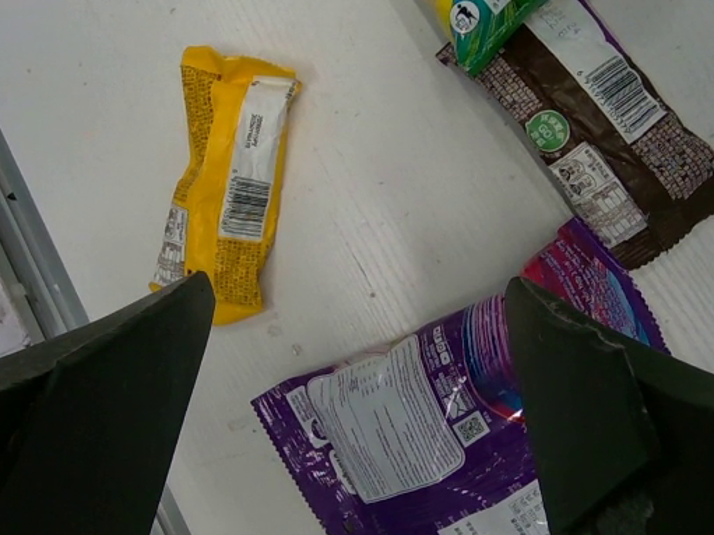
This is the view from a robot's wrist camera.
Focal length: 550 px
Measured sideways from the fingers, the position of the purple pouch near (400, 440) is 14 mm to the right.
The distance from the camera to the purple pouch near (400, 440) comes out to 220 mm.
